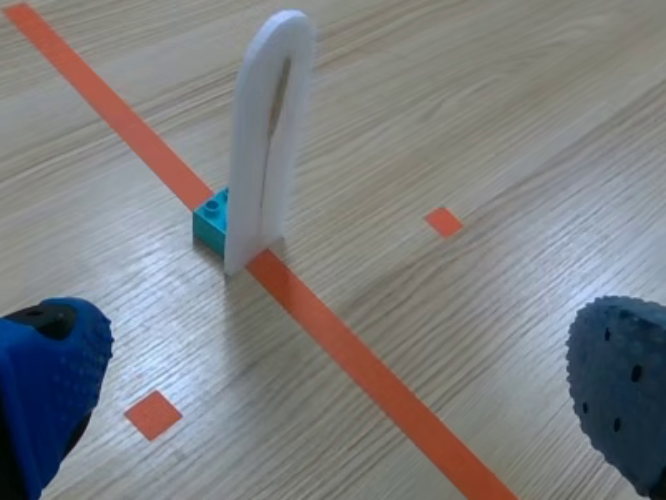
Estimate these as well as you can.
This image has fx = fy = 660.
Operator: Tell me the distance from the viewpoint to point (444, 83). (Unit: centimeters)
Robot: 50.0 cm.
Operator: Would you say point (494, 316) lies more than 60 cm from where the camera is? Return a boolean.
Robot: False
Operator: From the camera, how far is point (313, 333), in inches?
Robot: 13.6 in.
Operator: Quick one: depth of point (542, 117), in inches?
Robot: 19.5 in.
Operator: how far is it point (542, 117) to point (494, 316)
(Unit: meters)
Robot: 0.190 m.
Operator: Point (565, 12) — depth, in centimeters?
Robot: 59.0 cm.
